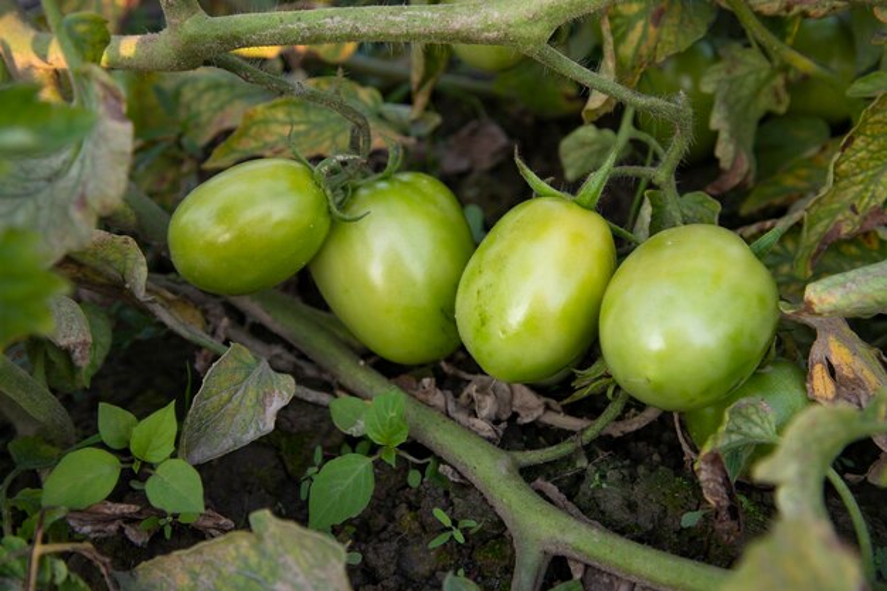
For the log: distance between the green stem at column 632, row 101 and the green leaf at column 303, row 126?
170 mm.
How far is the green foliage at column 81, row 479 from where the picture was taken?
466 mm.
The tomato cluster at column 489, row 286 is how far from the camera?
486 mm.
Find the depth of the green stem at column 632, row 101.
493 mm.
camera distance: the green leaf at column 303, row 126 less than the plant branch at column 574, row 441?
No.
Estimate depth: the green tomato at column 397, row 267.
521 mm.
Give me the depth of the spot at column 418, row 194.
534 mm.
